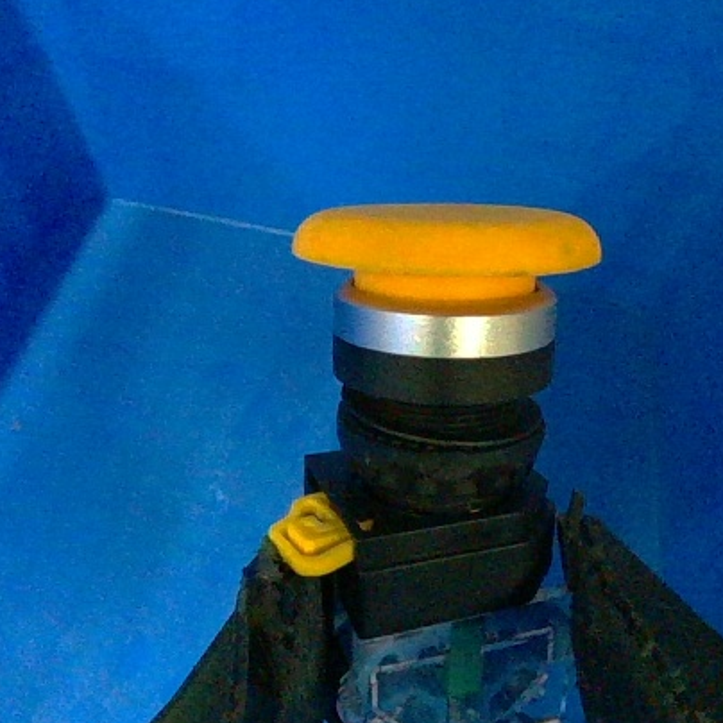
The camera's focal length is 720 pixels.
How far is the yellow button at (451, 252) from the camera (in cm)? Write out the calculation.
Real size ≈ 3.7 cm
Endpoints: (296, 252), (600, 252)
Apparent size = 600 − 296 = 304 px
Depth = focal length × real size ÷ apparent size = 720 × 3.7 ÷ 304 = 8.8 cm
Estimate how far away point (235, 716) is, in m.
0.068
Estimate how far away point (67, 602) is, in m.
0.251
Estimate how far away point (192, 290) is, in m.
0.343
